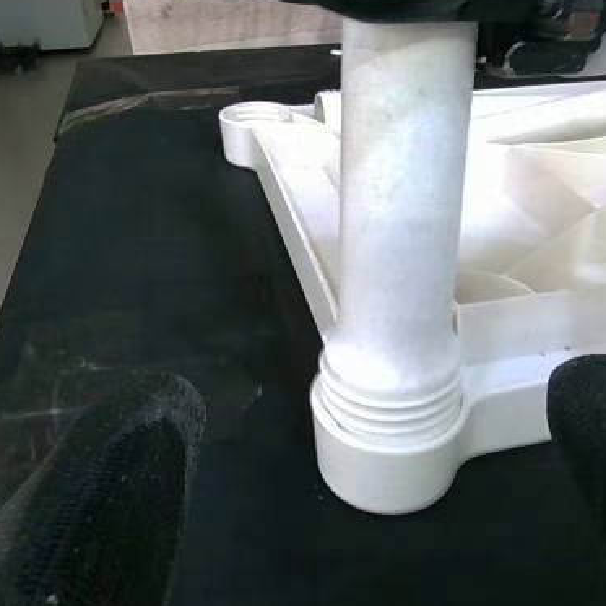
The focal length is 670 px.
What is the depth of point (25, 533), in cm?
6.2
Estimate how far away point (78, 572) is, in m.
0.06
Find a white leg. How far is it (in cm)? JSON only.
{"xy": [389, 408], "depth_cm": 23.9}
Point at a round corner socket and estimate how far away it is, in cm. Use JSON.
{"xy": [392, 478], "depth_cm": 24.4}
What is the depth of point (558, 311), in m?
0.27
